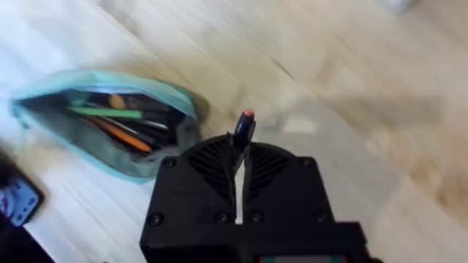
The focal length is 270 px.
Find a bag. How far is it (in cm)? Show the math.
Position in the image: (72, 84)
Endpoints: (94, 163), (116, 73)
Size in pixels = sqrt((116 - 94)**2 + (163 - 73)**2) = 93 px
Real size ~ 10.4 cm
Depth = focal length * real size / size in pixels = 270 * 10.4 / 93 = 30.2 cm
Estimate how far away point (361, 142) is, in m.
0.314
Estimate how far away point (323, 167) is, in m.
0.325
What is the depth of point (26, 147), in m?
0.418
